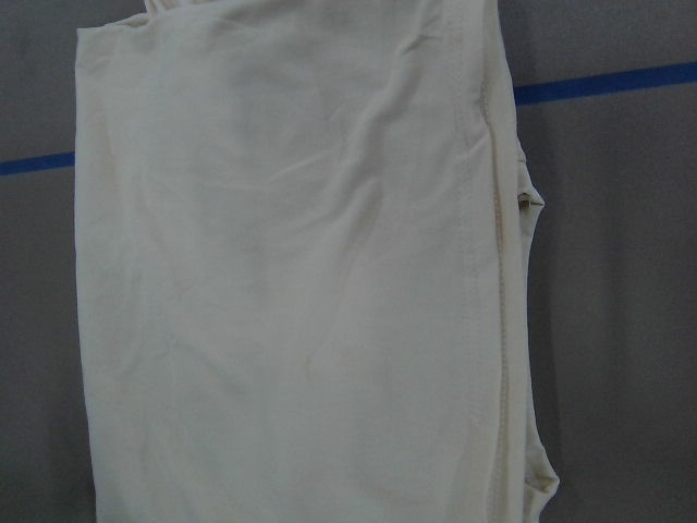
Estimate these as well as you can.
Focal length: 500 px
Give me the range from the camera to the surface at (x=331, y=479).
=> Relative to the camera, the surface at (x=331, y=479) sits at a depth of 307 mm.
Would you say the surface at (x=618, y=498) sits under 100 mm away from the camera?
=> no
Under 140 mm from the camera, the surface at (x=555, y=186)?
=> no
Is the surface at (x=392, y=279) more than 700 mm from where the picture was taken?
=> no
Say the depth of the surface at (x=471, y=309).
=> From the viewpoint of this photo, the surface at (x=471, y=309) is 284 mm away.
Tell me if the surface at (x=383, y=495) is beyond 240 mm from the camera.
=> yes
how far away is the surface at (x=445, y=416) from the camera in this shot
=> The surface at (x=445, y=416) lies at roughly 288 mm from the camera.
